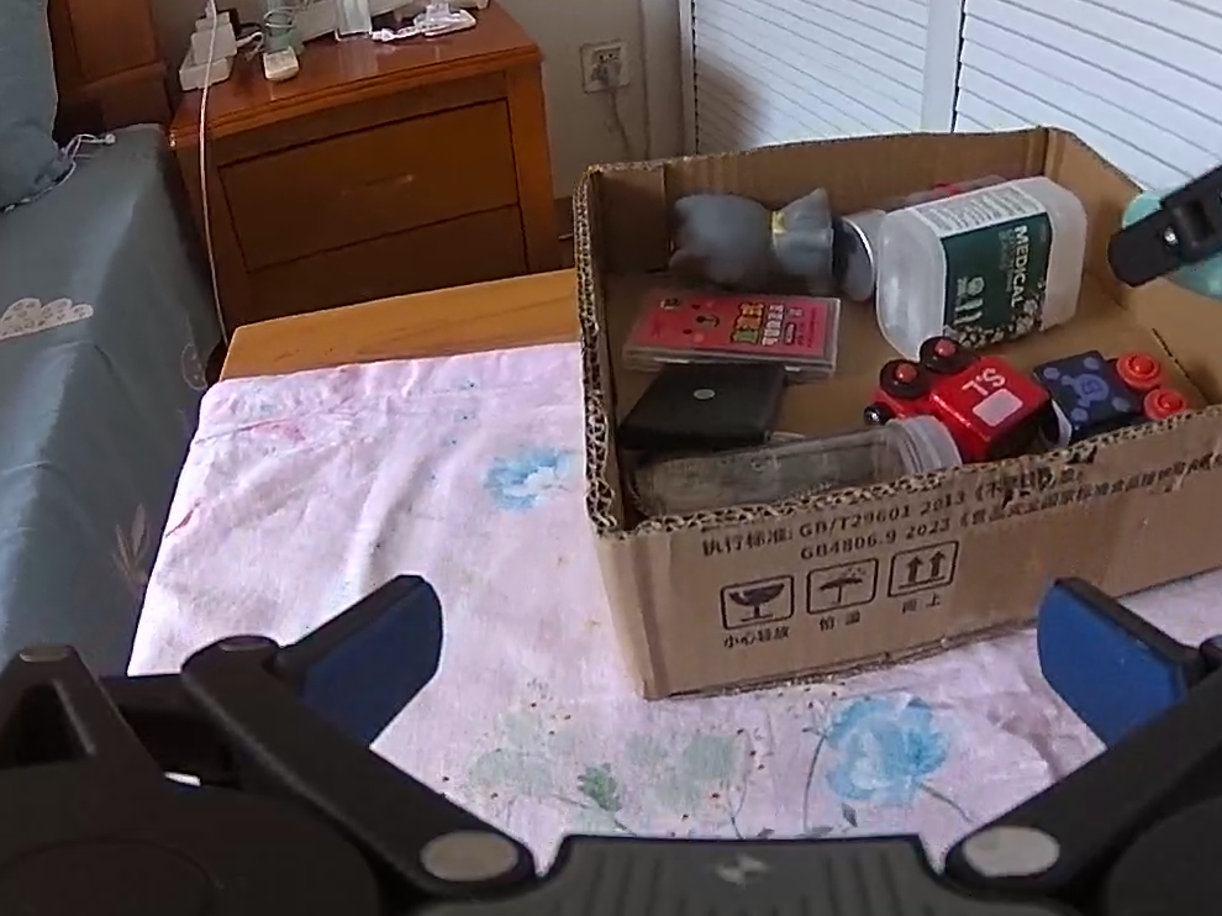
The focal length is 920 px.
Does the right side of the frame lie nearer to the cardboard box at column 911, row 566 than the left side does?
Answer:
Yes
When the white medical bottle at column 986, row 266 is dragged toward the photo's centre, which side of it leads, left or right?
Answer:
Left
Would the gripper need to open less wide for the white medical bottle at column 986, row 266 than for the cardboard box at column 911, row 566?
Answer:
Yes
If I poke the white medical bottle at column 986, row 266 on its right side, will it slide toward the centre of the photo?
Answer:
Yes
